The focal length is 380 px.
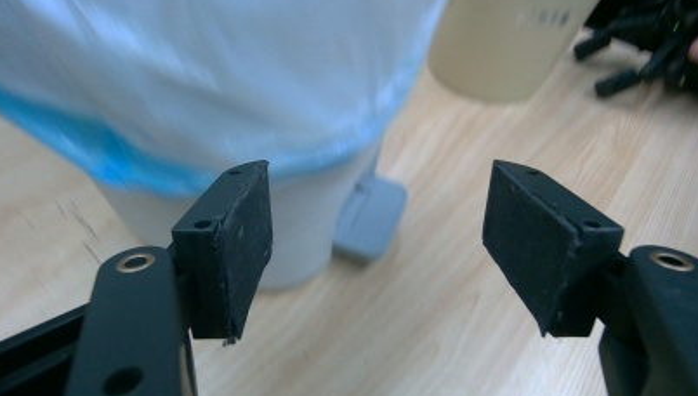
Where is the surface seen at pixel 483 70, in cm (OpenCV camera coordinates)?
(13.7, -13.0, 38.2)

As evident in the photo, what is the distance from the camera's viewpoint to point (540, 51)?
361 millimetres

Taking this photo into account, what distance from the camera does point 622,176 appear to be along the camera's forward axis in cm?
35.2

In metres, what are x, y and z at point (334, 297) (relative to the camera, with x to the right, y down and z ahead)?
(-0.010, 0.068, 0.257)

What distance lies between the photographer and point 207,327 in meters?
0.080

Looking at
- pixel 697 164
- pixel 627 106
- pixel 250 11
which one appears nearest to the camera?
pixel 250 11

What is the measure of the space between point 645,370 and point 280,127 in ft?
0.378

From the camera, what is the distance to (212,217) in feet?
0.253

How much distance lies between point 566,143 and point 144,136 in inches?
15.25

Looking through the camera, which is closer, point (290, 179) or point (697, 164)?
point (290, 179)

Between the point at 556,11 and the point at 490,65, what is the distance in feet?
0.230

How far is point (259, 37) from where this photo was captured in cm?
10.7

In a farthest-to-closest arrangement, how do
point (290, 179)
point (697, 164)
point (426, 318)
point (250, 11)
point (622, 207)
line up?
1. point (697, 164)
2. point (622, 207)
3. point (426, 318)
4. point (290, 179)
5. point (250, 11)

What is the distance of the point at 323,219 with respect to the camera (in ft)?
0.707

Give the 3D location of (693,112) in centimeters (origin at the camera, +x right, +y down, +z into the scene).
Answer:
(40.1, -10.0, 43.0)

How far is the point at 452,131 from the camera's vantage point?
376mm

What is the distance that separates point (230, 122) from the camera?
121 mm

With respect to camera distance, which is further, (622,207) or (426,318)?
(622,207)

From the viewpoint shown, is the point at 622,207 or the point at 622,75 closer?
the point at 622,207

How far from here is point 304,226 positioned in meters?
0.209

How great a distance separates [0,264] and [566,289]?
337mm

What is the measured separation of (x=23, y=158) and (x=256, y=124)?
1.018 feet

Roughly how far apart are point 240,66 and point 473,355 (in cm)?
21.9
